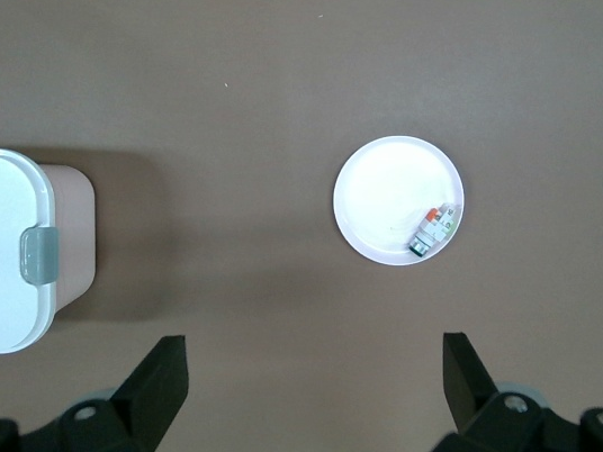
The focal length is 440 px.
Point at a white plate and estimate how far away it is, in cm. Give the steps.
Position in the image: (397, 177)
Opposite edges: (333, 200), (464, 200)
Size in pixels = 464 − 333 = 131 px
Physical size ≈ 18.5 cm
Depth = focal length × physical size ÷ size in pixels = 440 × 18.5 ÷ 131 = 62.1 cm
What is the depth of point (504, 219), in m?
0.63
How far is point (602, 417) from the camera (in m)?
0.10
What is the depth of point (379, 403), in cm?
65.2
